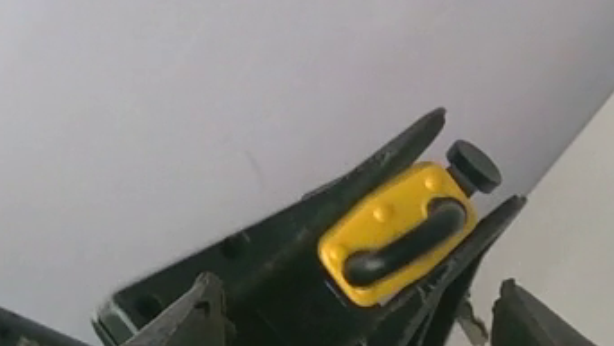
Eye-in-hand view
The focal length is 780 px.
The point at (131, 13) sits 66 cm from the camera.
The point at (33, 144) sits 67 cm from the camera.
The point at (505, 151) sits 80 cm from the camera.
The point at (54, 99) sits 66 cm from the camera.
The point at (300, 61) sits 71 cm from the camera.
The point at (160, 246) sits 73 cm from the camera.
